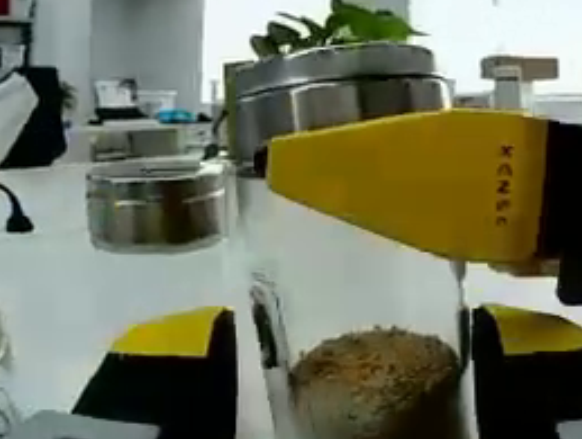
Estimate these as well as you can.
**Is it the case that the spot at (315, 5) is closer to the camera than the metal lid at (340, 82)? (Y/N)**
N.

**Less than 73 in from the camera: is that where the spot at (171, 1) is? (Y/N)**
N.

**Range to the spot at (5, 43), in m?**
4.015 m.

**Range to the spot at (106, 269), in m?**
0.157 m.

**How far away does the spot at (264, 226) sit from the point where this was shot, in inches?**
4.0 in.

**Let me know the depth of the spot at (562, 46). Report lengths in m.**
1.923 m.

